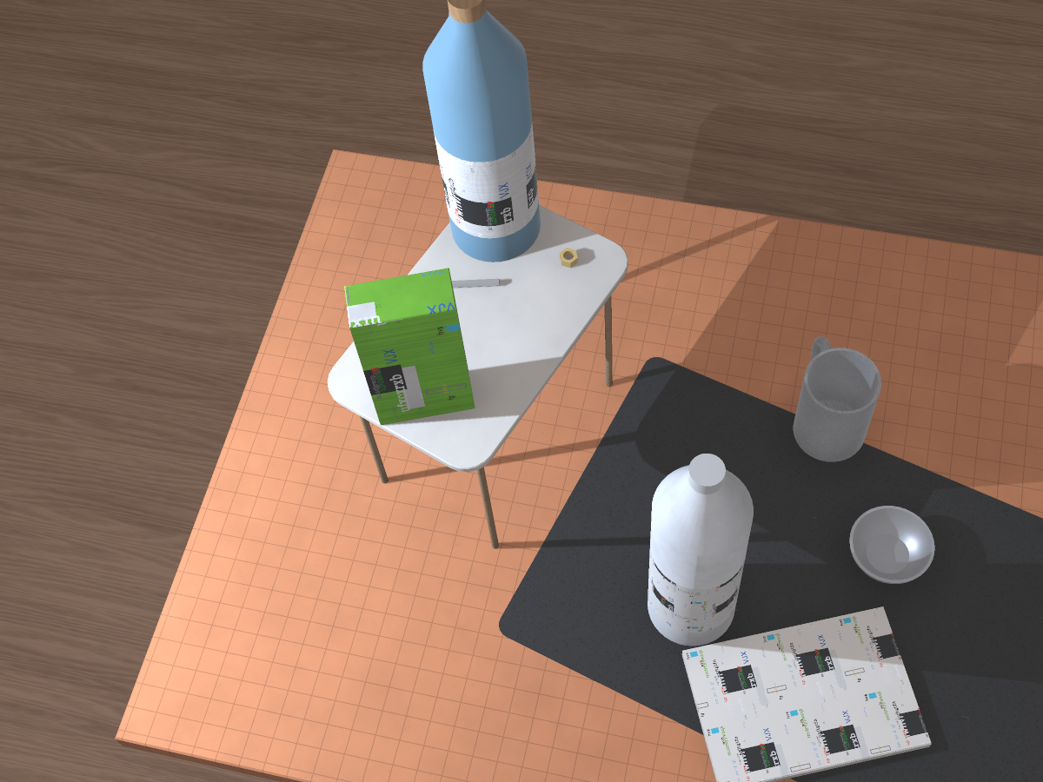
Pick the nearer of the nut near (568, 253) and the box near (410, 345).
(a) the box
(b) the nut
a

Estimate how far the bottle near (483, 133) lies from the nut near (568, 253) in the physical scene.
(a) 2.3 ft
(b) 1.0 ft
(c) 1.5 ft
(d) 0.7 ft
d

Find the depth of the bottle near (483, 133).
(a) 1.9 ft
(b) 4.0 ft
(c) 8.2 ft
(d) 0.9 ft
b

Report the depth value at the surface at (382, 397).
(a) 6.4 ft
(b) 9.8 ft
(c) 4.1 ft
c

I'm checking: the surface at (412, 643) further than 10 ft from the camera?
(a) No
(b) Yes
a

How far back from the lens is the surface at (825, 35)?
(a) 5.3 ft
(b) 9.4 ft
b

